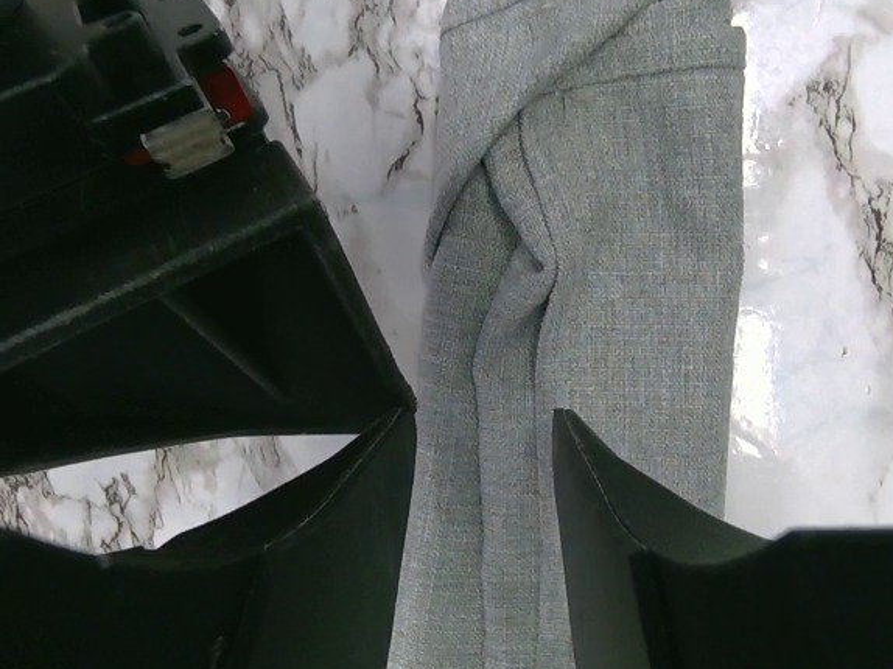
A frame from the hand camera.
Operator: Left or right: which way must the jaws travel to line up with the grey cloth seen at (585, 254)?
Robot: right
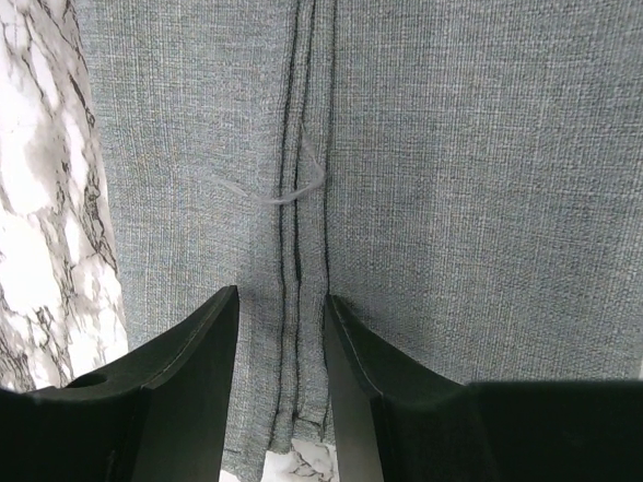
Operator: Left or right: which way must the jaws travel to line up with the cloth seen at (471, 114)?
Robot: right
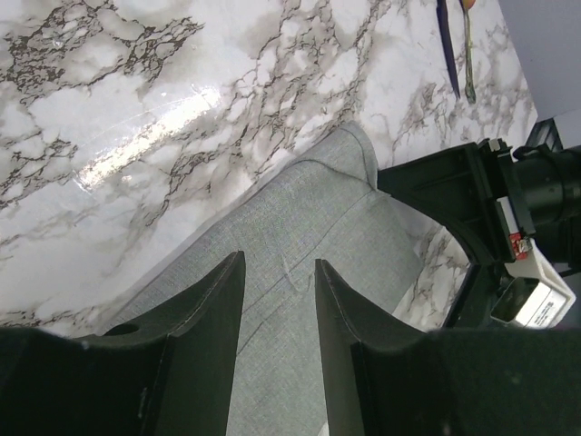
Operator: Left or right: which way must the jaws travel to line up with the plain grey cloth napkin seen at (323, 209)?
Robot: right
